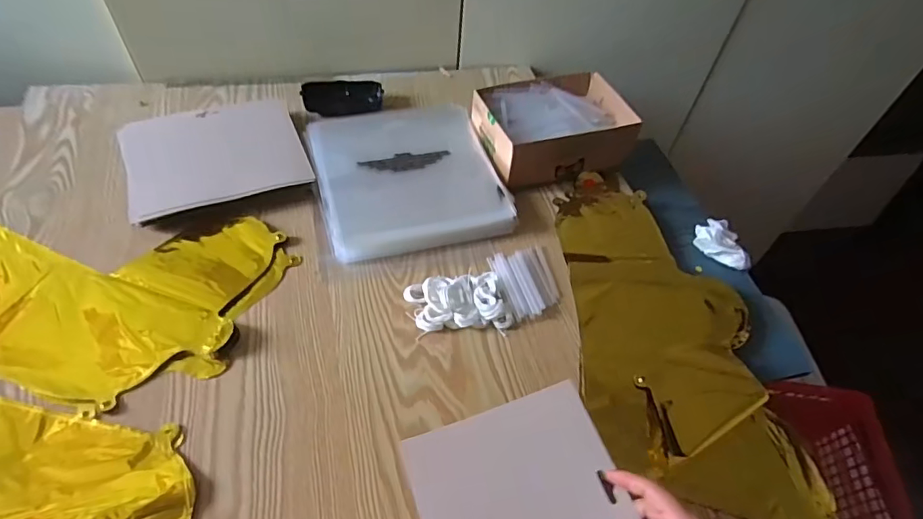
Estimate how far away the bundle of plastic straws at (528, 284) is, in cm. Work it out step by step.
Endpoints: (514, 251), (539, 316)
True span ≈ 7.6 cm
Span in the image = √((539 − 514)² + (316 − 251)²) = 70 px
Focal length ≈ 510 px
Distance from the camera = focal length × true span / span in the image = 510 × 7.6 / 70 = 55.4 cm
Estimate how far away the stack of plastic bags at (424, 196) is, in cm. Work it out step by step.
Endpoints: (326, 229), (512, 195)
True span ≈ 23.3 cm
Span in the image = √((512 − 326)² + (229 − 195)²) = 189 px
Distance from the camera = focal length × true span / span in the image = 510 × 23.3 / 189 = 62.9 cm
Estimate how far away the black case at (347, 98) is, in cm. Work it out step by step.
Endpoints: (301, 98), (384, 94)
True span ≈ 11.9 cm
Span in the image = √((384 − 301)² + (98 − 94)²) = 83 px
Distance from the camera = focal length × true span / span in the image = 510 × 11.9 / 83 = 73.1 cm
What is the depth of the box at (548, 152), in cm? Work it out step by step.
Endpoints: (482, 145), (637, 114)
True span ≈ 20.7 cm
Span in the image = √((637 − 482)² + (145 − 114)²) = 158 px
Distance from the camera = focal length × true span / span in the image = 510 × 20.7 / 158 = 66.8 cm
